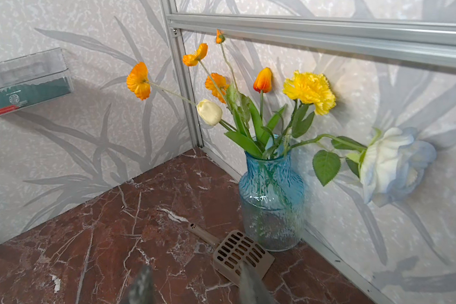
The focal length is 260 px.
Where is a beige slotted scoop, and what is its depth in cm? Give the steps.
Pixel: (236, 250)
Opposite edges: (191, 223), (263, 276)
Size in the image = sqrt((263 - 191)**2 + (276 - 223)**2) = 89 px
True size ~ 18.9 cm
Depth = focal length * true size / size in the image = 260 * 18.9 / 89 = 55.2 cm
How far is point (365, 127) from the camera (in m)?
0.373
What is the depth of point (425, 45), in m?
0.251
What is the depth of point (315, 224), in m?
0.541
